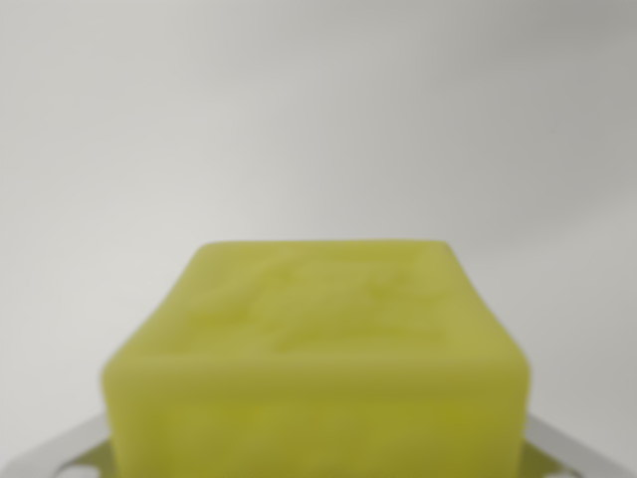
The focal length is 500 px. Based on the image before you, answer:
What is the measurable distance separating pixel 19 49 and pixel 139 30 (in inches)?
2.77

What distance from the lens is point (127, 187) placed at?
12.33 inches

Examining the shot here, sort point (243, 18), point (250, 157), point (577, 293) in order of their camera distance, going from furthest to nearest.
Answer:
point (577, 293), point (250, 157), point (243, 18)

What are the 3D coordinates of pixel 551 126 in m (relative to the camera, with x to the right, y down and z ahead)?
(0.136, -0.068, 0.305)

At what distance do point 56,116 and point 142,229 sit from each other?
3.23 inches

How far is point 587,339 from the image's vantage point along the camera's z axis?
346 mm

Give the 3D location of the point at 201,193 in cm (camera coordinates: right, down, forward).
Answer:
(-7.8, -2.9, 31.5)

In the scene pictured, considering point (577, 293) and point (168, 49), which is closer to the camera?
point (168, 49)

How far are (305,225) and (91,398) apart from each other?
0.20 m

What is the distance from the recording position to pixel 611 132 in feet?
1.00

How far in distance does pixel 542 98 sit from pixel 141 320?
28.9cm

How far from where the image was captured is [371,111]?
301 millimetres

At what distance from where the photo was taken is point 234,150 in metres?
0.31

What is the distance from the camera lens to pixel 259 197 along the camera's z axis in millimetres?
316

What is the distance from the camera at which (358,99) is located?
0.980ft

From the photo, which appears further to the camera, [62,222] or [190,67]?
[62,222]

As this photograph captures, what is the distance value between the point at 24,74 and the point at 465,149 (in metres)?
0.26

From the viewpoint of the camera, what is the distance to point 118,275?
33.0 cm

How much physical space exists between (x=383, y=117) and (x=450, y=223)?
80 millimetres

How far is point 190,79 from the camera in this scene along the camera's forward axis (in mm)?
295

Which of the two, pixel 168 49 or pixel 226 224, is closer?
pixel 168 49

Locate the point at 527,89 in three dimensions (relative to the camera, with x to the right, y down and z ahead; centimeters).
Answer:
(11.8, -8.9, 29.8)

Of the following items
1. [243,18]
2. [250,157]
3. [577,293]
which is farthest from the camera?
[577,293]
